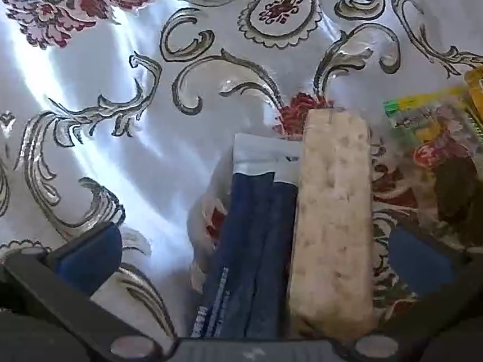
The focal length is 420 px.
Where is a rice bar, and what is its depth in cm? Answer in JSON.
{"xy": [331, 273], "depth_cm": 16.0}
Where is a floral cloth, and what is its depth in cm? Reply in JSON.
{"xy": [16, 82], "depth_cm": 21.7}
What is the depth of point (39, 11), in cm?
27.8
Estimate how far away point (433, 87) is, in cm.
26.8
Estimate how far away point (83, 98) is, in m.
0.250
